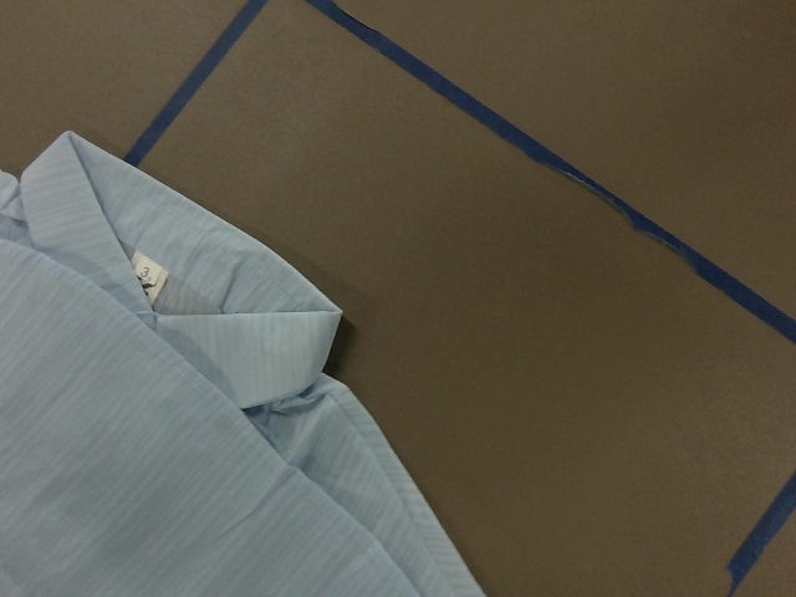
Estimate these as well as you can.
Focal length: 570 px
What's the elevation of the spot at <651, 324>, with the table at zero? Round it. 0 inches
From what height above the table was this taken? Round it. 12 inches
